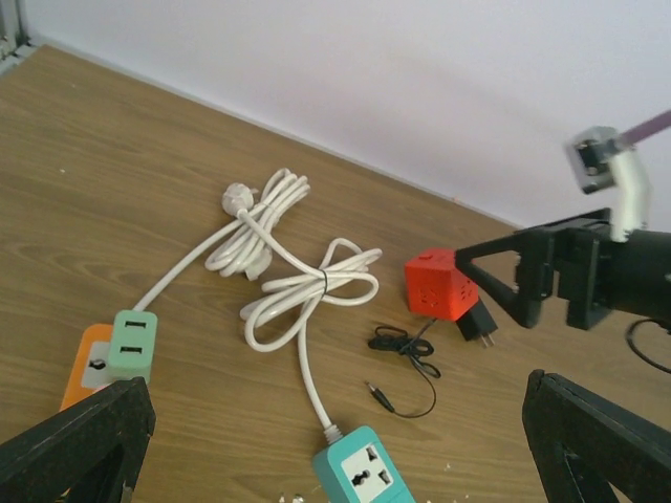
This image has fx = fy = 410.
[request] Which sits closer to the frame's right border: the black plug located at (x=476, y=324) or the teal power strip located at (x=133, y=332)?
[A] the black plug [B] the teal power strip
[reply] A
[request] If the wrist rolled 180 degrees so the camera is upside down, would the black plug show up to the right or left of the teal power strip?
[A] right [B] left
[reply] B
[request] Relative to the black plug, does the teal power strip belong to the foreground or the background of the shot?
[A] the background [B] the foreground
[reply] B
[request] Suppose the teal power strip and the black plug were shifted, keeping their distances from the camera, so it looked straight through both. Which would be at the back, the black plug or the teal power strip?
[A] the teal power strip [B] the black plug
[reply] B
